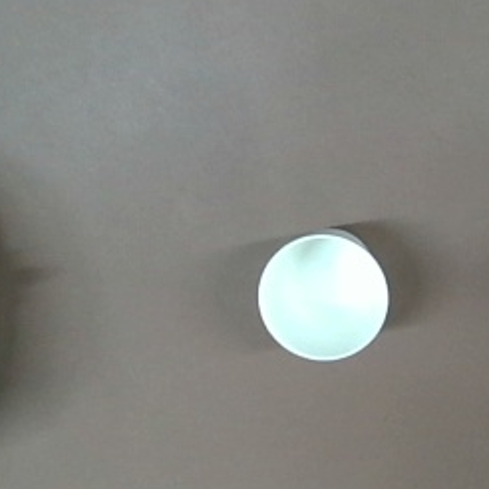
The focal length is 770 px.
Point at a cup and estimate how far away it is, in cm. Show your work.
Location: (325, 287)
Edge pixels: (262, 318), (384, 277)
Size in the image = √((384 - 262)² + (318 - 277)²) = 129 px
Actual size ≈ 8.2 cm
Depth = focal length · actual size / size in the image = 770 · 8.2 / 129 = 48.9 cm
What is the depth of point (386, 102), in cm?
51.1
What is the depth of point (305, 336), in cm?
47.5
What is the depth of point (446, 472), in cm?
56.8
